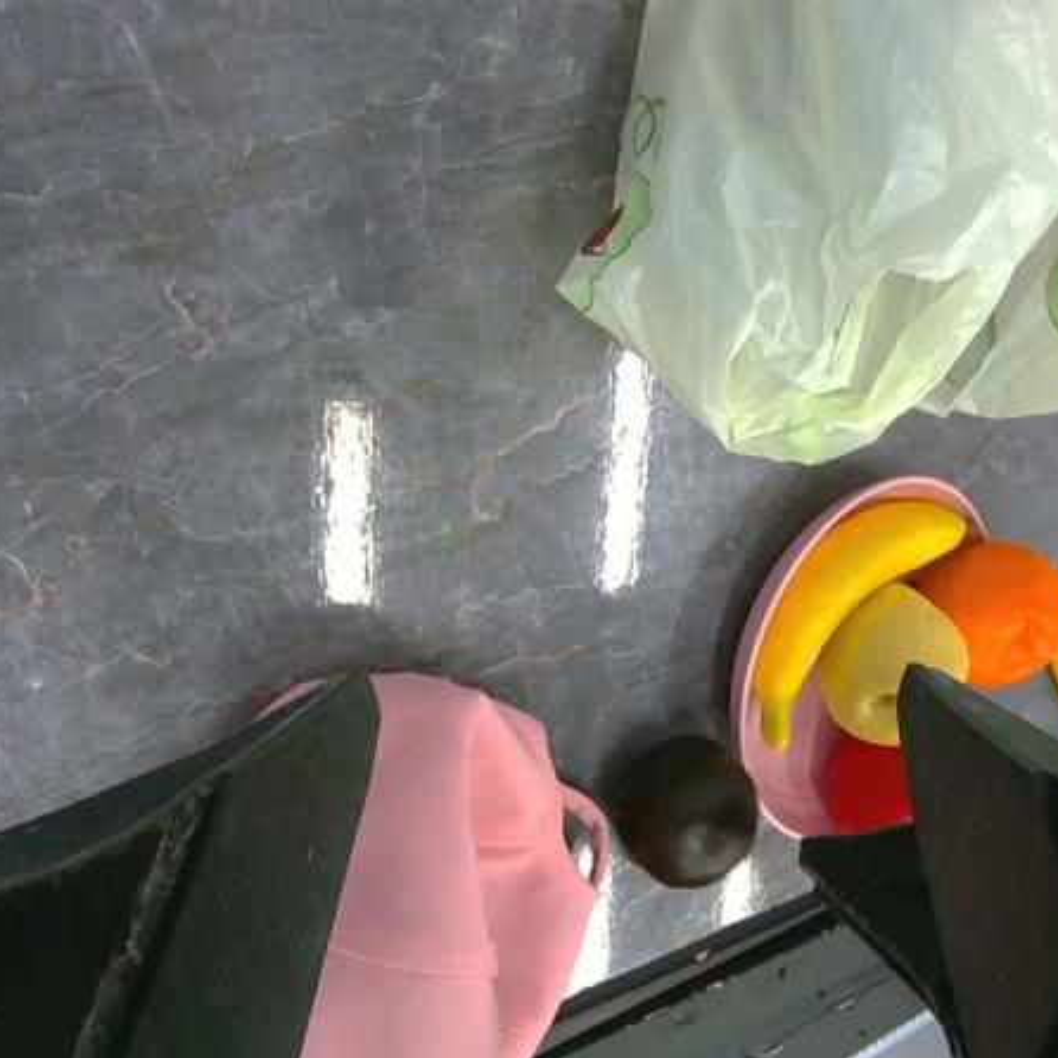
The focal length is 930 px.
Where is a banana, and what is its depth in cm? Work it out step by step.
Pixel: (886, 539)
Edges: (757, 698), (920, 504)
Span in pixels = √((920 - 757)² + (698 - 504)²) = 253 px
Real span ≈ 13.0 cm
Distance from the camera = focal length · real span / span in pixels = 930 · 13.0 / 253 = 47.8 cm
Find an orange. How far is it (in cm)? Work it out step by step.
Pixel: (1006, 598)
Edges: (971, 547), (1037, 667)
Span in pixels = √((1037 - 971)² + (667 - 547)²) = 137 px
Real span ≈ 7.3 cm
Distance from the camera = focal length · real span / span in pixels = 930 · 7.3 / 137 = 49.6 cm
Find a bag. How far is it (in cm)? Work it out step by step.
Pixel: (845, 167)
Edges: (627, 126), (1025, 251)
Span in pixels = √((1025 - 627)² + (251 - 126)²) = 417 px
Real span ≈ 13.5 cm
Distance from the camera = focal length · real span / span in pixels = 930 · 13.5 / 417 = 30.1 cm
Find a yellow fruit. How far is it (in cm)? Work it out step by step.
Pixel: (897, 629)
Edges: (835, 718), (940, 613)
Span in pixels = √((940 - 835)² + (718 - 613)²) = 148 px
Real span ≈ 7.1 cm
Distance from the camera = focal length · real span / span in pixels = 930 · 7.1 / 148 = 44.6 cm
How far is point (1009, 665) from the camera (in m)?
0.488
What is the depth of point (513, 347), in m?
0.340
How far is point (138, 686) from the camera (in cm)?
29.2
